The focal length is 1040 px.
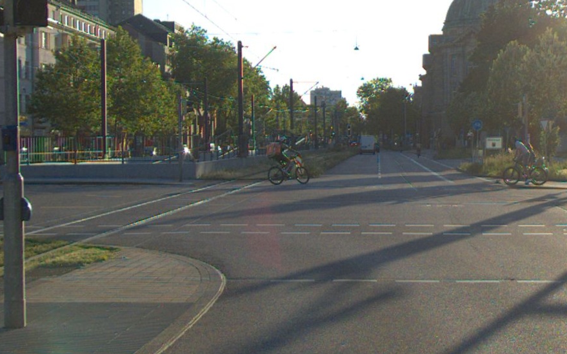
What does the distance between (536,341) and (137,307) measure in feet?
12.7

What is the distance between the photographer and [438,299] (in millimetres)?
10388

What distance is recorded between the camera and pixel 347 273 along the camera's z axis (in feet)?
40.7

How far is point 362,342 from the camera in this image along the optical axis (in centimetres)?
819

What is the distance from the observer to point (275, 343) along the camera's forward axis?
26.9 feet

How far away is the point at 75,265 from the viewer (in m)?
13.7

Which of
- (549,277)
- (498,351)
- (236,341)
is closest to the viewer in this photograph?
(498,351)

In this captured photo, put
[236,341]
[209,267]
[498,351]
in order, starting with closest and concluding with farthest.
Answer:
[498,351] < [236,341] < [209,267]

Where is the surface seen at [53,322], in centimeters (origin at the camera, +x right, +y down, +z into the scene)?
(-193, 118, 920)

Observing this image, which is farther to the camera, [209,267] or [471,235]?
[471,235]

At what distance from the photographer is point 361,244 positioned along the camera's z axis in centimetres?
1603

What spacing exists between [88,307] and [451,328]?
347cm

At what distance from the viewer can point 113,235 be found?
18919 millimetres

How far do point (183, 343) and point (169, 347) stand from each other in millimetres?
231

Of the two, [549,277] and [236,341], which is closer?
[236,341]

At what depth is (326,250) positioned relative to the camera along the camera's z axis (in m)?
15.1

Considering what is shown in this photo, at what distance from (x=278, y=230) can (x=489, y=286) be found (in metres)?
7.79

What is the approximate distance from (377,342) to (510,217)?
45.3ft

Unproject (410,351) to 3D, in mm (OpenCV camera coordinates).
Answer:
(944, 1235, 7730)

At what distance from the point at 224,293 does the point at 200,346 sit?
2.94 meters

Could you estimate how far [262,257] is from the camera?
46.9 feet

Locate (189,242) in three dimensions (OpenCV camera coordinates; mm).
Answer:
(-1448, 974, 16738)

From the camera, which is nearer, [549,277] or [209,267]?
[549,277]
